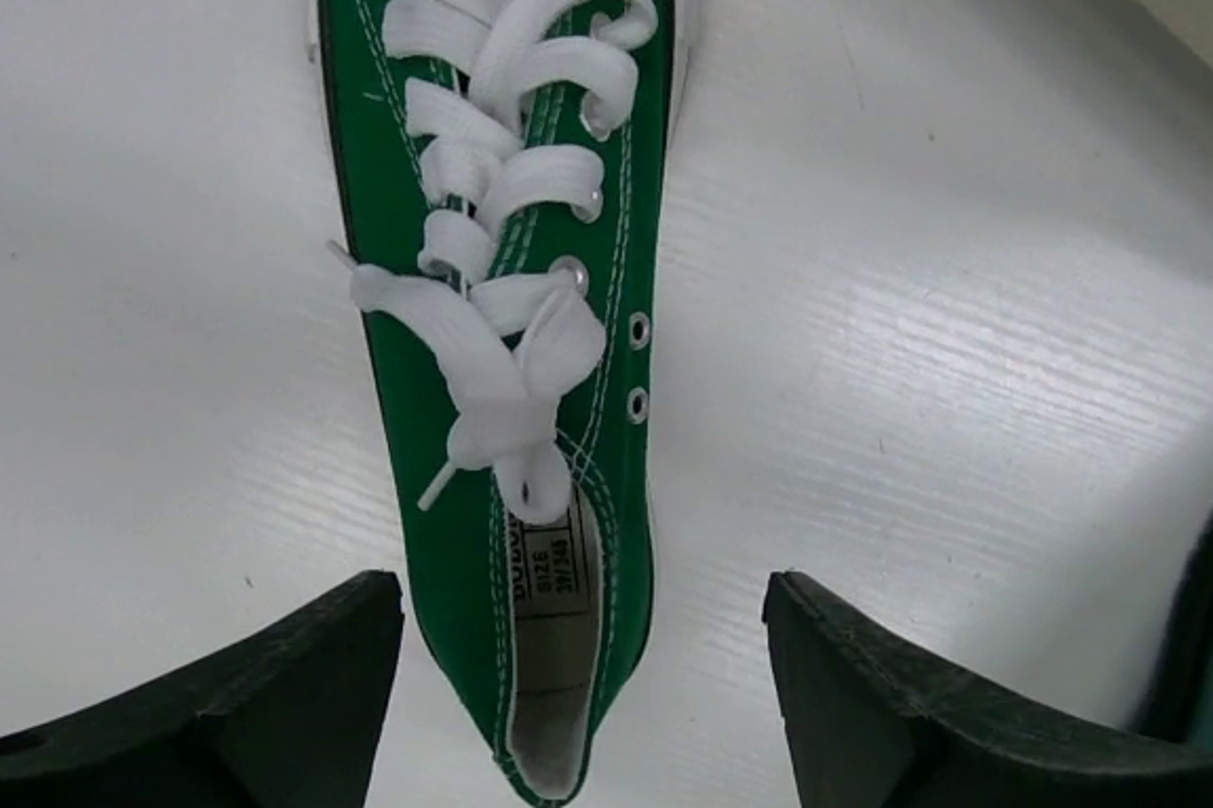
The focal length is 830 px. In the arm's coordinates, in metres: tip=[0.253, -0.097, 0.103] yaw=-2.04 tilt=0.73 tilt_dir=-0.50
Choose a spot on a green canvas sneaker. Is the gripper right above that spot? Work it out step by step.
Green canvas sneaker: pixel (503, 112)
Going straight down, the gripper lands at: (582, 564)
Gap right in the image ≈ -0.014 m
Gap up in the image ≈ 0.088 m
Image right, in the arm's axes = (cos(yaw), sin(yaw)) = (cos(-2.04), sin(-2.04)) = (-0.452, -0.892)
Image up, in the arm's axes = (-sin(yaw), cos(yaw)) = (0.892, -0.452)
Move = gap right · image right + gap up · image up = -0.014 · (-0.452, -0.892) + 0.088 · (0.892, -0.452) = (0.085, -0.027) m
New position = tip + move = (0.253, -0.097) + (0.085, -0.027) = (0.338, -0.124) m
Distance to move = √(0.085² + (-0.027)²) = 0.089 m
Lined up (within 0.02 m)? 0.089 ≥ 0.02, so no
